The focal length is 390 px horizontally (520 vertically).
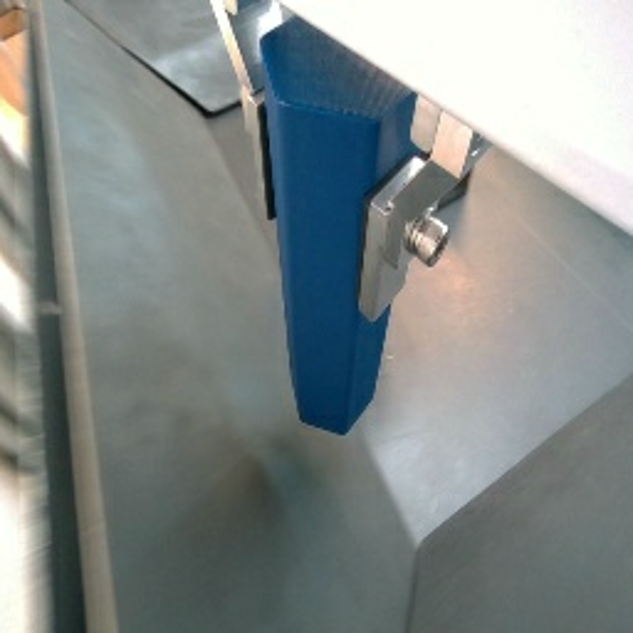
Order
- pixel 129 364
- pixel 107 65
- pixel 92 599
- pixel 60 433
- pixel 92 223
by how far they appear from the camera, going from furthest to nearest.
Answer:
pixel 107 65
pixel 92 223
pixel 129 364
pixel 60 433
pixel 92 599

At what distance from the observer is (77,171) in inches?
11.02

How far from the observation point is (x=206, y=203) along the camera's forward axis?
0.383m

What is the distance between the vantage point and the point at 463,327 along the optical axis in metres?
0.354

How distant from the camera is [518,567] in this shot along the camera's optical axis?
0.692 feet

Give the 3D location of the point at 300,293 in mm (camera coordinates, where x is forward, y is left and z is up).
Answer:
(147, 3, 7)

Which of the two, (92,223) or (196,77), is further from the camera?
(196,77)

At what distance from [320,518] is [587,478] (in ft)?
0.557

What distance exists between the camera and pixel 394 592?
226mm

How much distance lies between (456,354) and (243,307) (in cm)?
18.9

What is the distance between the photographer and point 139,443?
18.2 centimetres

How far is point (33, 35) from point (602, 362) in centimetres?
56.7

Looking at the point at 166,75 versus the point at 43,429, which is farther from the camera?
the point at 166,75

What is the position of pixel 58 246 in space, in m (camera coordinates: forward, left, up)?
(0.232, 0.152, 0.032)

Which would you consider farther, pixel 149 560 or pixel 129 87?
pixel 129 87

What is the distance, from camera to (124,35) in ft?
1.758

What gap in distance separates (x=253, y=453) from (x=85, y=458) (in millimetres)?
87

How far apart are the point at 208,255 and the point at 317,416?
0.564ft

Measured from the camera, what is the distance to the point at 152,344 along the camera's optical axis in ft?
0.735

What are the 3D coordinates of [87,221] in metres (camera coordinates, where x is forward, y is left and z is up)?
(0.253, 0.146, 0.047)

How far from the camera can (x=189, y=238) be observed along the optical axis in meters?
0.322

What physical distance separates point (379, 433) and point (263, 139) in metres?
0.226

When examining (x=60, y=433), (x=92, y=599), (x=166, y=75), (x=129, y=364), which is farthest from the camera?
(x=166, y=75)
